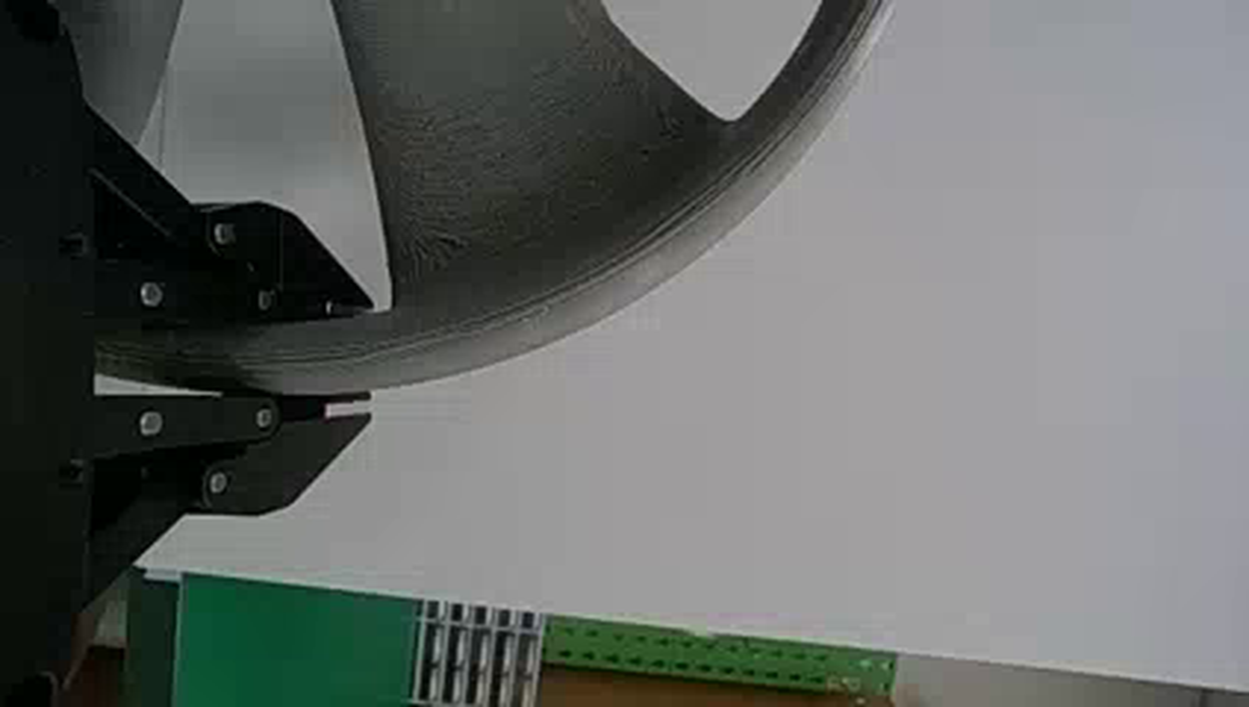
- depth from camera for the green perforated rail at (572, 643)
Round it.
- Roughly 131 centimetres
